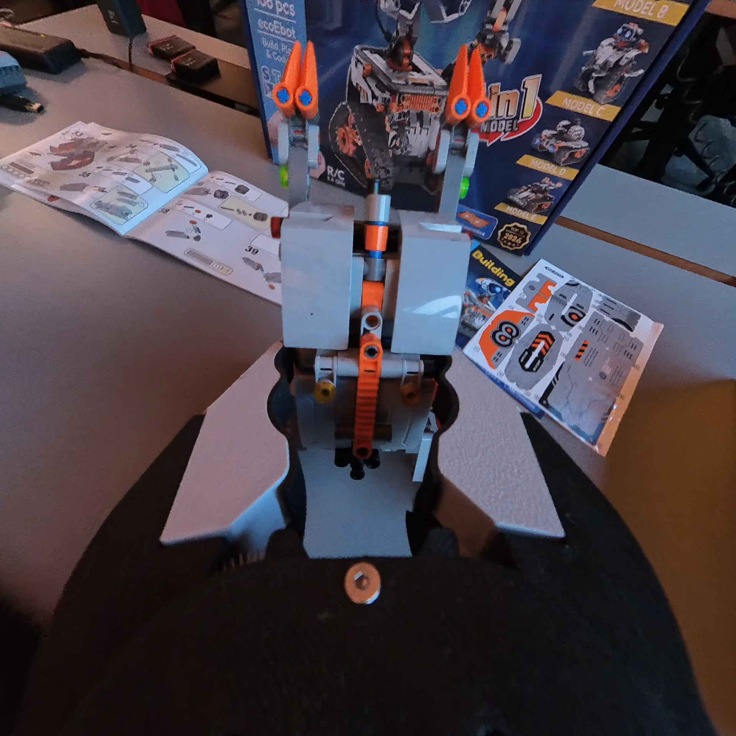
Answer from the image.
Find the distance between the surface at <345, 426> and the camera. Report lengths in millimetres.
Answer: 130 mm.
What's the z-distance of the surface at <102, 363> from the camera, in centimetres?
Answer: 23.1 cm.
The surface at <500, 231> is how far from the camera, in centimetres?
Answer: 31.8 cm.
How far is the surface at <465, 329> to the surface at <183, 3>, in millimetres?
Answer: 3419 mm.
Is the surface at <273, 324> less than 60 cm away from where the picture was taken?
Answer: Yes.
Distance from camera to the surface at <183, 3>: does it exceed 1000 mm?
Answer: Yes.
